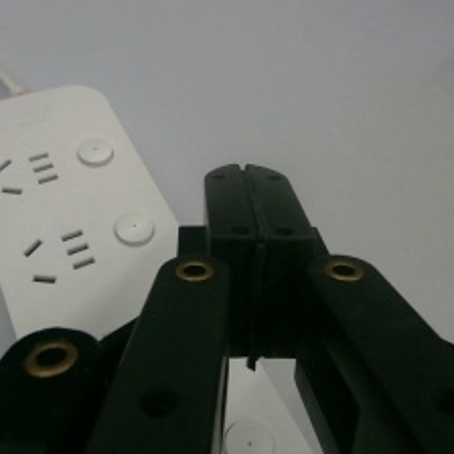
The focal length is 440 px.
Operator: Could you tell me the width of the round button @ (134,225)? In metres, please. Format: JSON
Robot: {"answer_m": 0.014}
Operator: Please tell me the depth of the power strip @ (76,213) as seen from the camera. In metres, please. Format: JSON
Robot: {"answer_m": 0.170}
Operator: How much is the distance from the power strip @ (76,213) to the round button @ (134,225)? In metres, please. Format: JSON
Robot: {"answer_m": 0.023}
Operator: What's the depth to the round button @ (134,225)? In metres, please. Format: JSON
Robot: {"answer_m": 0.170}
